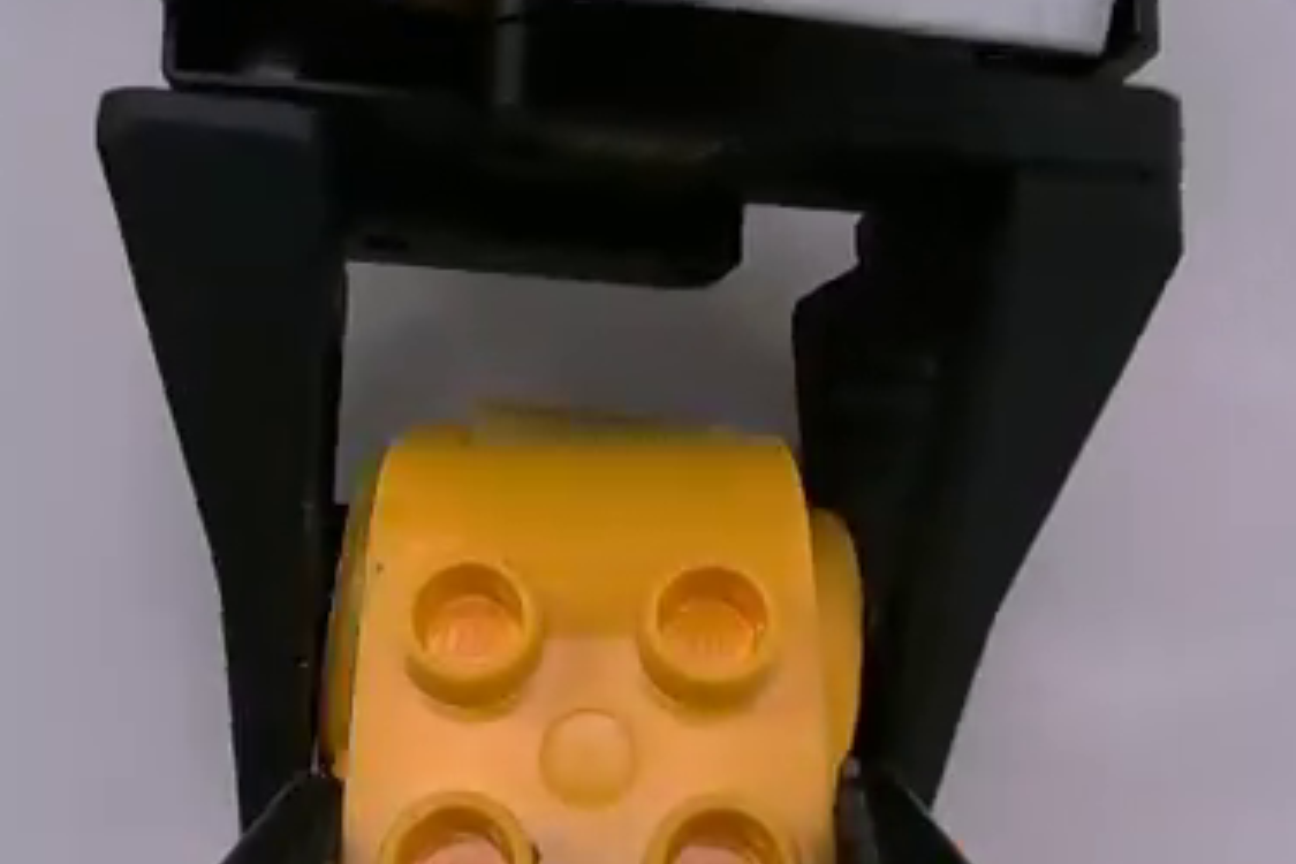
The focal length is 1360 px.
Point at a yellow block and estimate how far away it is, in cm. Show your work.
Location: (596, 630)
Endpoints: (345, 790), (829, 794)
Size in pixels = √((829 − 345)² + (794 − 790)²) = 484 px
True size ≈ 3.1 cm
Depth = focal length × true size / size in pixels = 1360 × 3.1 / 484 = 8.7 cm
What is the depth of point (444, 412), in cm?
19.3
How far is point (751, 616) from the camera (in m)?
0.094
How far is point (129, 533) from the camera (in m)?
0.177
